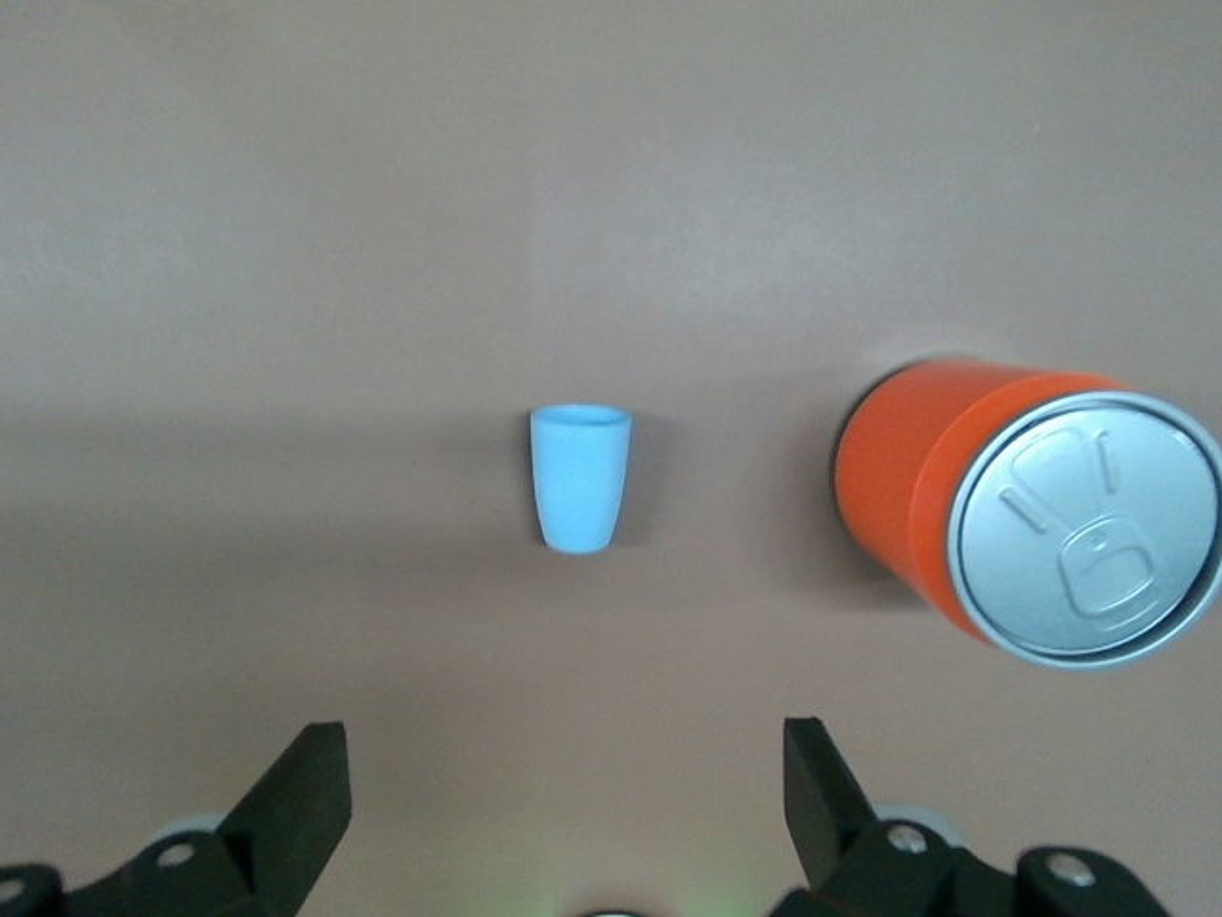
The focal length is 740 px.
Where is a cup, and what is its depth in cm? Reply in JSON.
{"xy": [579, 440], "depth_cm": 54.9}
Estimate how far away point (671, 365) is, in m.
0.603
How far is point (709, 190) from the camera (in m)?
0.576
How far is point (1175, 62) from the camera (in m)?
0.552
